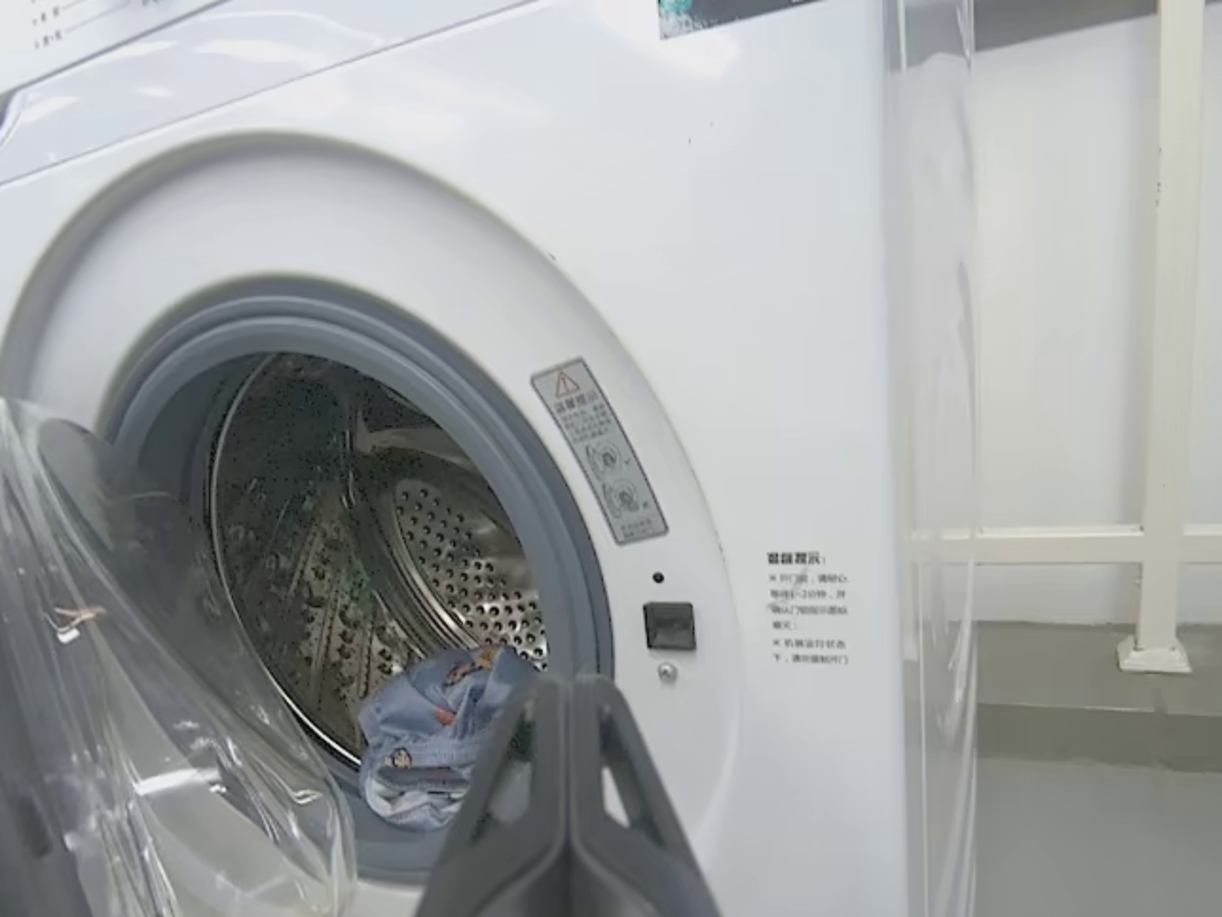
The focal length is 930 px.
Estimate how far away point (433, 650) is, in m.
0.601
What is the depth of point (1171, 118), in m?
0.803
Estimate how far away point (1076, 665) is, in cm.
101.2
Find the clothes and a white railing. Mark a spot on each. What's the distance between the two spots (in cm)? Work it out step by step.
Clothes: at (433, 731), depth ≈ 56.6 cm
White railing: at (1175, 437), depth ≈ 90.6 cm
Gap across the image ≈ 72.9 cm
Depth gap = 90.6 - 56.6 = 34.0 cm
Total distance = √(gap across the image² + depth gap²) = √(72.9² + 34.0²) = 80.4 cm
